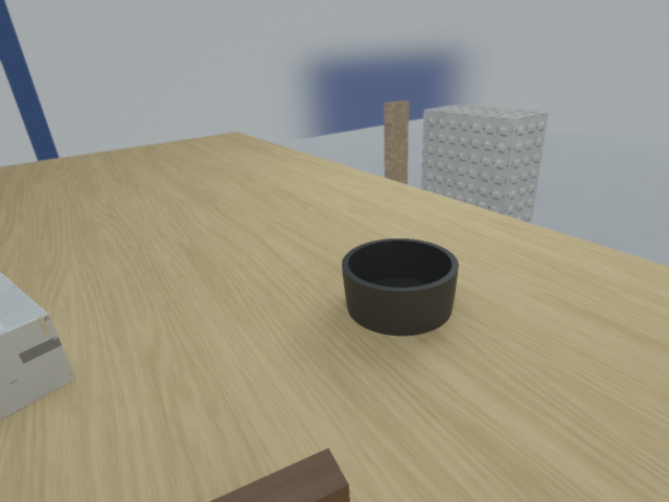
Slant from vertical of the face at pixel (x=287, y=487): 90 degrees
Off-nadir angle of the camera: 65 degrees
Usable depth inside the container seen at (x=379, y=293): 3.2 centimeters
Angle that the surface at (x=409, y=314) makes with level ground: 86 degrees
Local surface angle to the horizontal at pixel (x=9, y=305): 0 degrees
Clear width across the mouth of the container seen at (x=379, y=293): 7.1 centimeters
